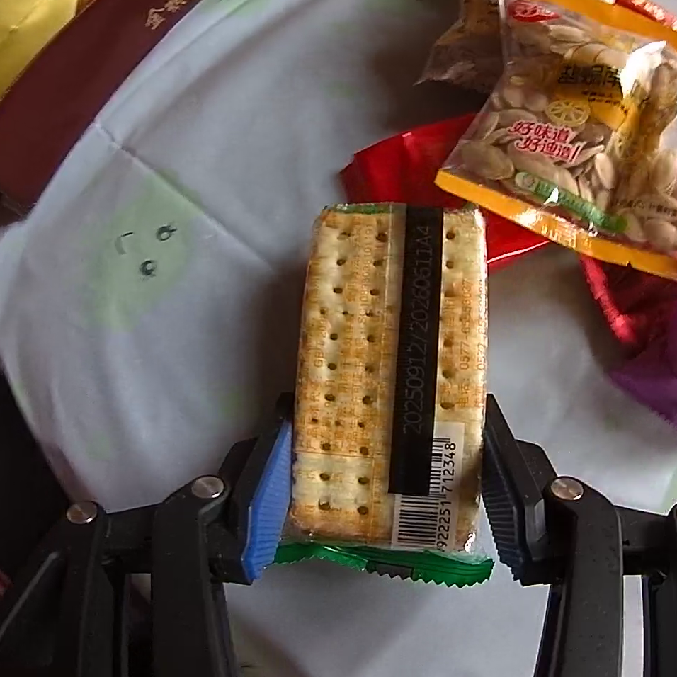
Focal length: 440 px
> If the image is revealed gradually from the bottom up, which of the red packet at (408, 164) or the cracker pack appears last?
the red packet
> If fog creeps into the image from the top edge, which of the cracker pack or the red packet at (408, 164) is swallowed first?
the red packet
